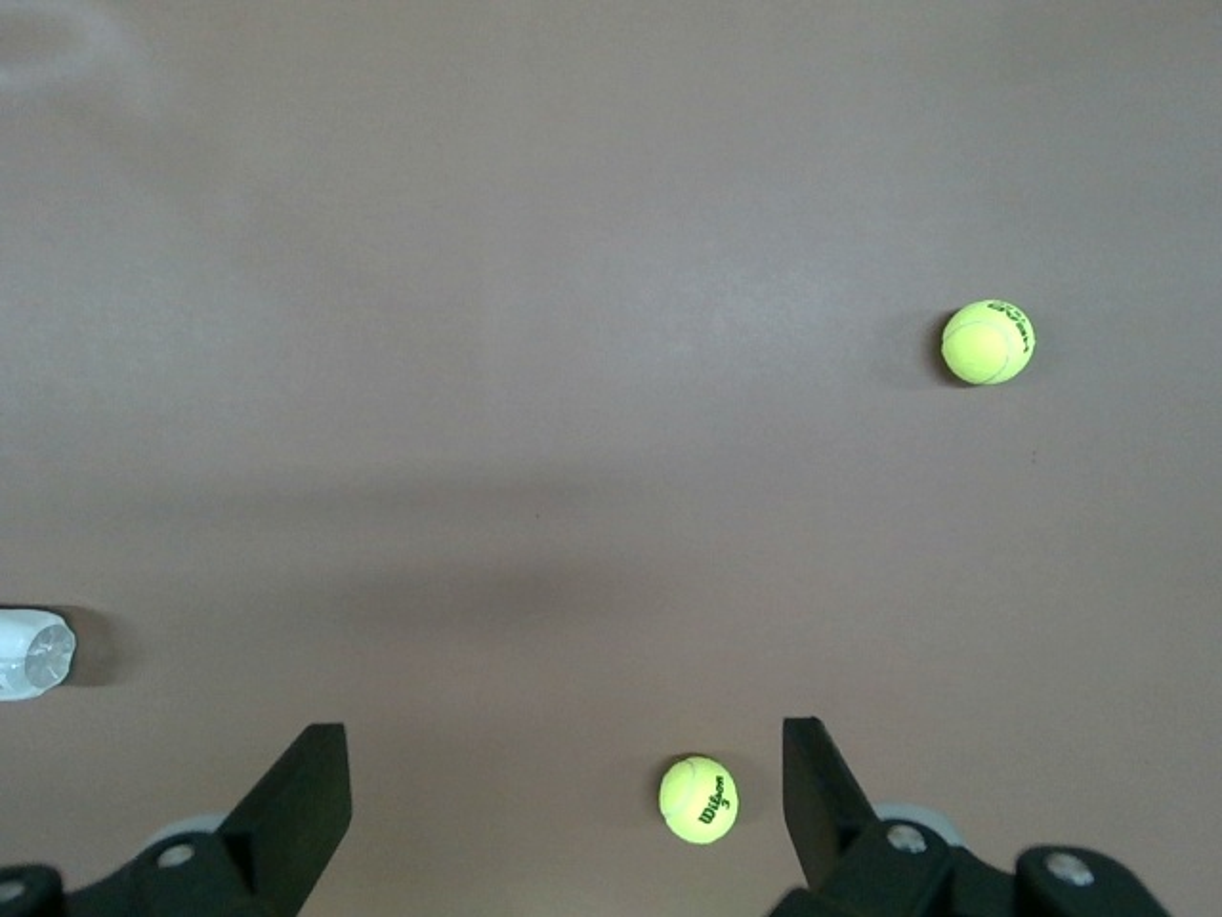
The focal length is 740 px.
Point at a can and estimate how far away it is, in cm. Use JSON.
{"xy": [33, 652], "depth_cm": 62.9}
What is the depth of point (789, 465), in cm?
63.8
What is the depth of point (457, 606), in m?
0.66
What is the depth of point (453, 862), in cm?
69.2
